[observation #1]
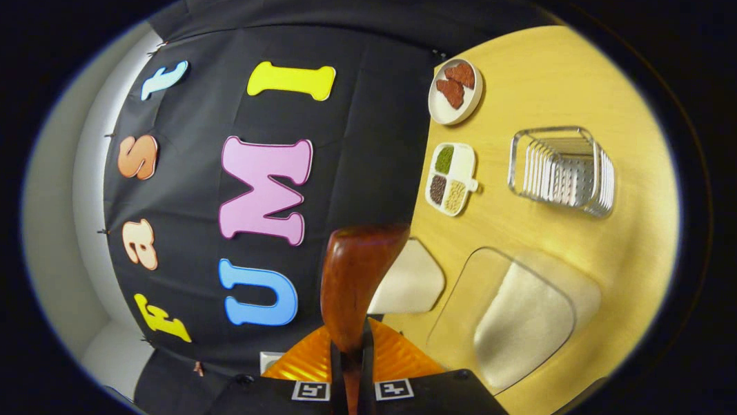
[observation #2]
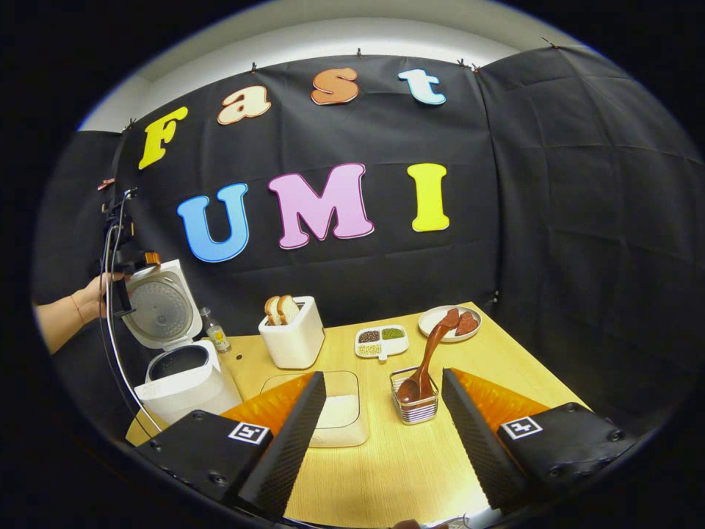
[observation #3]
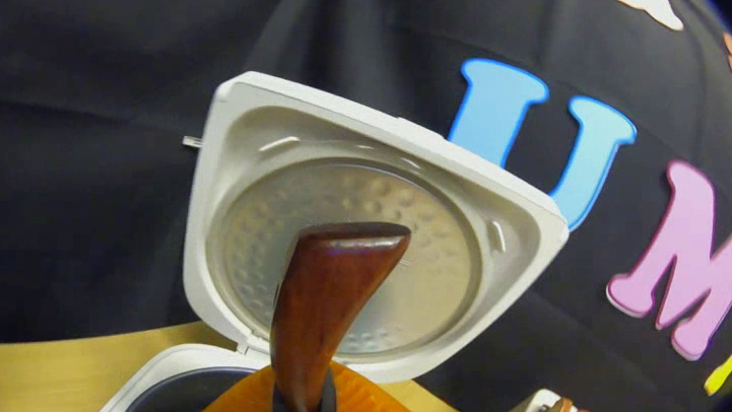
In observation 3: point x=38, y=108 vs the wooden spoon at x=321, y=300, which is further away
point x=38, y=108
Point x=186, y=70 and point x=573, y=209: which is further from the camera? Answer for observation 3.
point x=186, y=70
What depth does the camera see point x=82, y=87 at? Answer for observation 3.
around 537 mm
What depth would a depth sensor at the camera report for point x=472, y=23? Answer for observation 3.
around 503 mm
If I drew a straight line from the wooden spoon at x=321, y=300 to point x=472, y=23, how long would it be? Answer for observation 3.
around 637 mm
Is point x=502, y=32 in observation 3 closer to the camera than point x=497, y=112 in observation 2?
yes
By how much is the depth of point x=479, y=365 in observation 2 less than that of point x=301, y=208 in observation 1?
210 mm
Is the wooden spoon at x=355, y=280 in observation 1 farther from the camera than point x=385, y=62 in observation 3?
no
